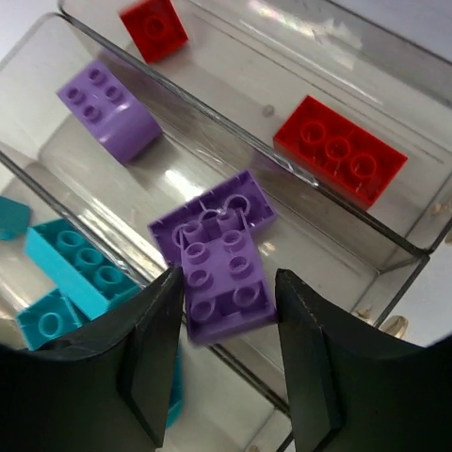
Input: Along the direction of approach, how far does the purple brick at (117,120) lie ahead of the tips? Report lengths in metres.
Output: 0.092
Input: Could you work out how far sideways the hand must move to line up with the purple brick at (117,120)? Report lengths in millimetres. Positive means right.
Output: -61
